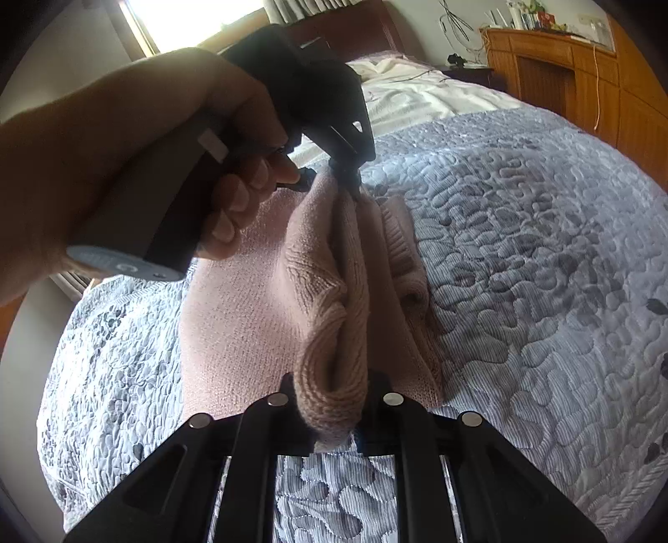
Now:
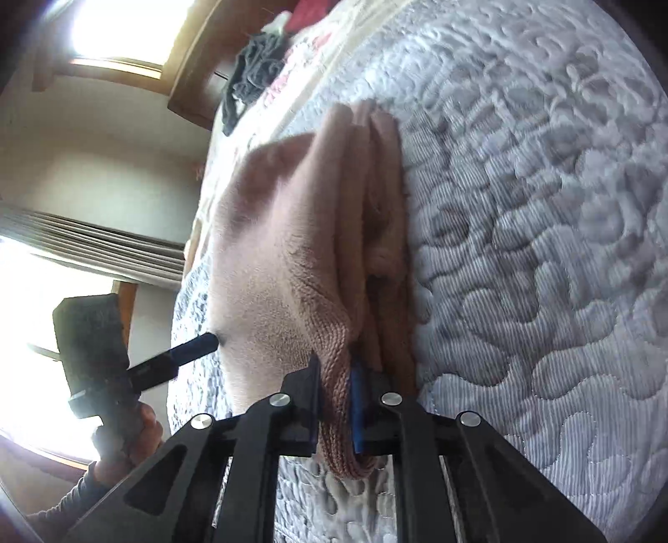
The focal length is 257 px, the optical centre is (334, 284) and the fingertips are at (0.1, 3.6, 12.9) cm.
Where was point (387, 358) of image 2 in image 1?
[426, 355]
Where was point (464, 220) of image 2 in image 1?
[472, 273]
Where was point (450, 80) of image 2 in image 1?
[460, 193]
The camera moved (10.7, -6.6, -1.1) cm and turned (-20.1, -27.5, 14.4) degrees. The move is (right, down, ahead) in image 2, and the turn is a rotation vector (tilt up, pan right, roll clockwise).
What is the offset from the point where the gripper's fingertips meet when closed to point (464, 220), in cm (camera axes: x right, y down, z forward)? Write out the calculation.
In image 1: (472, 273)
Lens distortion: too large to triangulate
Estimated depth ≈ 11.0 cm
Right of the camera ≈ 6.3 cm
Down from the camera ≈ -3.1 cm
Offset = (right, down, depth) - fingertips = (6.3, -3.1, 11.0) - (0.1, 3.6, 12.9) = (6.2, -6.7, -1.9) cm
Between the fingers? no
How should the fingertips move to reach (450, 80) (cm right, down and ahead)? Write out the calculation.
In image 1: (460, 193)
Lens distortion: large, but it mostly cancels out here
With the camera's turn undone = (460, 193) rotated by (20.1, 27.5, -14.4) degrees = (705, -123)
Shift in x = 705 - 450 = 255 px
Pixels from centre = 705 - 334 = 371 px
Depth = (focal length × move right - pixels from centre × move ahead) / shift = (257 × 10.7 - 371 × (-1.1)) / 255 = (2749.9 - (-408.1)) / 255 = 3158 / 255 = 12.4 cm
Right of the camera ≈ 8.3 cm
Down from the camera ≈ -14.5 cm
Offset = (right, down, depth) - fingertips = (8.3, -14.5, 12.4) - (0.1, 3.6, 12.9) = (8.2, -18.1, -0.5) cm
Between the fingers? no
